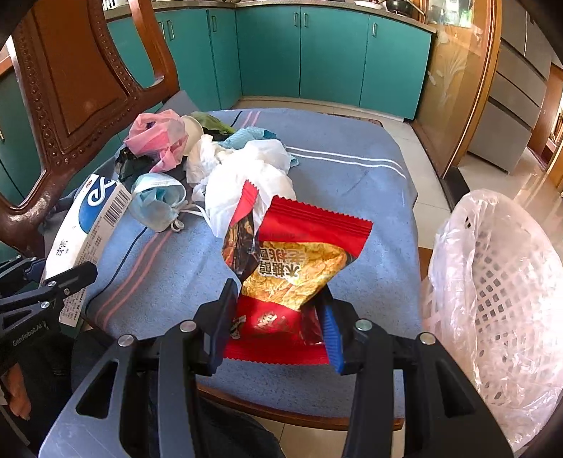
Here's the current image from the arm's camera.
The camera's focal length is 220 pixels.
farther-by the blue cloth at (352, 167) vs the spot at pixel (201, 199) (cm): 4
farther target (the spot at pixel (459, 171), the spot at pixel (341, 134)): spot at pixel (459, 171)
estimated 3D distance, the spot at pixel (201, 199) to the blue cloth at (352, 167) (cm): 17
more distant of the spot at pixel (184, 155) / the spot at pixel (264, 283): spot at pixel (184, 155)
less depth (the spot at pixel (252, 78) vs the spot at pixel (408, 231)): spot at pixel (408, 231)
